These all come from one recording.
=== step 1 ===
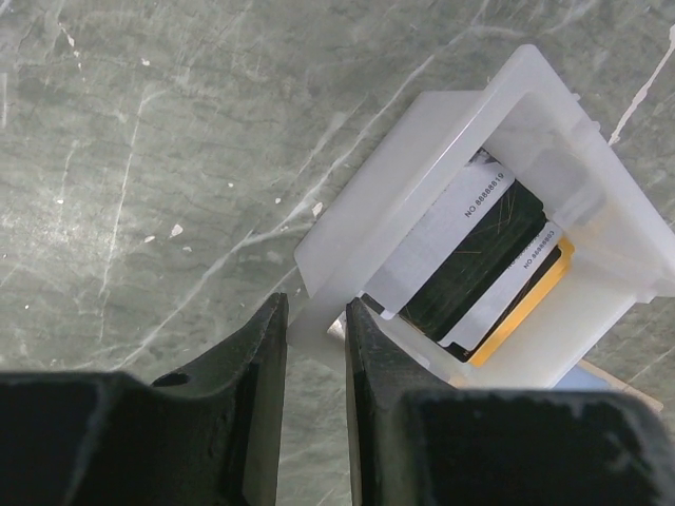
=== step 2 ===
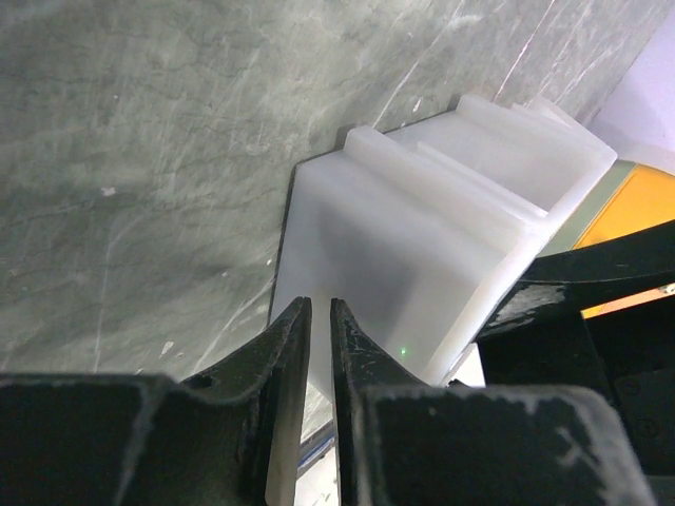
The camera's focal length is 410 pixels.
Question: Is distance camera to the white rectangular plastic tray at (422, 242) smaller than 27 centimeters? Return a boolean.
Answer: true

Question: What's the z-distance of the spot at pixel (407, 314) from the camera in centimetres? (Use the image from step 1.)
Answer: 21.5 centimeters

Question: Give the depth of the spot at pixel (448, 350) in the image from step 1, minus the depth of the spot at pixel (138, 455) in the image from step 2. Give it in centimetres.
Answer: 20.6 centimeters

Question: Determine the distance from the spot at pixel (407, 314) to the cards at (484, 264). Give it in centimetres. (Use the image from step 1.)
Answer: 4.8 centimeters

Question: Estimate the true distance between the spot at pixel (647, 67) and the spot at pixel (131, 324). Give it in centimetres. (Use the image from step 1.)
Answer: 30.2 centimeters

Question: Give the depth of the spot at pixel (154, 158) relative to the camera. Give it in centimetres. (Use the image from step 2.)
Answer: 9.8 centimeters

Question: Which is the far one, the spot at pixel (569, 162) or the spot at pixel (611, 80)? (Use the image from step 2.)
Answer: the spot at pixel (611, 80)

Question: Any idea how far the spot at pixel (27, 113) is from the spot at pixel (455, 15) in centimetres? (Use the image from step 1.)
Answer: 18.7 centimeters

